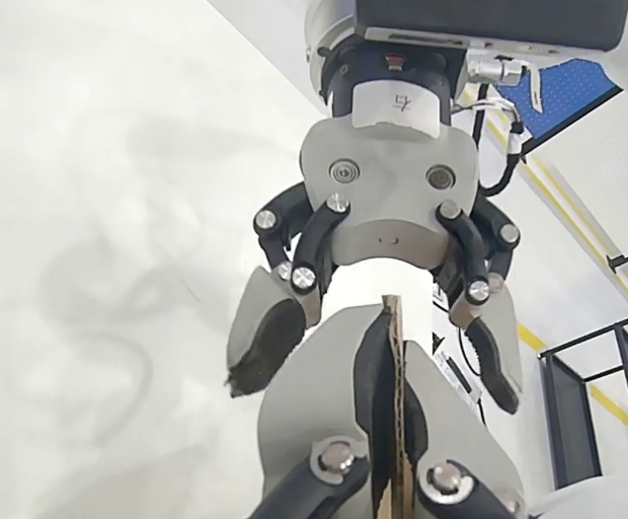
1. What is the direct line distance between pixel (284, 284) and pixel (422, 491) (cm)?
11.5
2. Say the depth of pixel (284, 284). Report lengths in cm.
18.6
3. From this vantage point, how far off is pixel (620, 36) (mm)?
119
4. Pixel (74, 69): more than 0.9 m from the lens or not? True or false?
false
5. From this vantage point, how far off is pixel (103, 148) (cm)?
40.4
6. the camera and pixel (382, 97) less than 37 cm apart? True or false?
true
